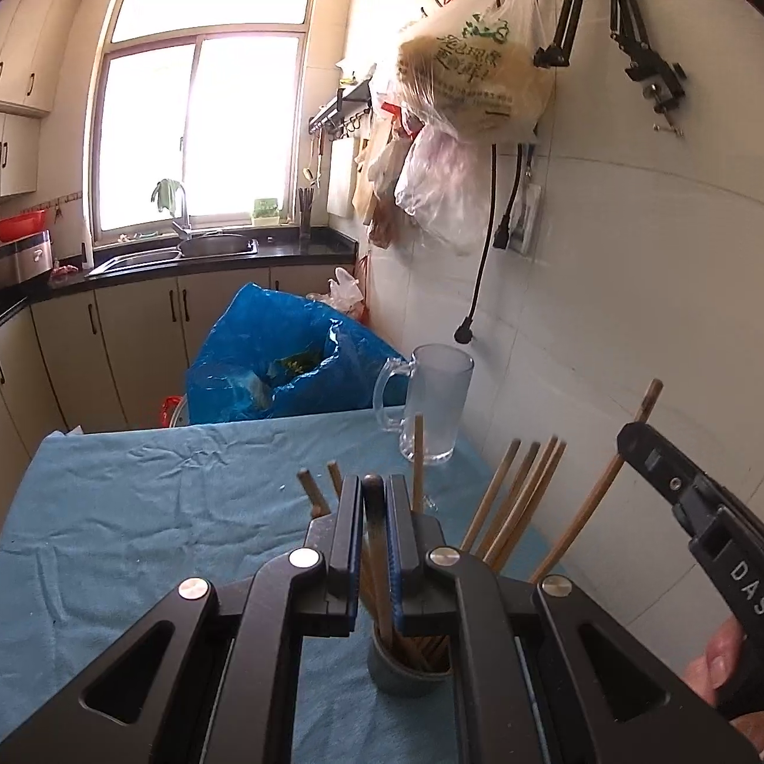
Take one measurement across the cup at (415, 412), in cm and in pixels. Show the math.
Actual size ≈ 16.4 cm
Edges: (405, 456), (432, 343)
Size in pixels = √((432 - 405)² + (456 - 343)²) = 116 px
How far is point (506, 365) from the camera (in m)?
0.609
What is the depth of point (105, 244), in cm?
143.9
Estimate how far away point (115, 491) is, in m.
0.375
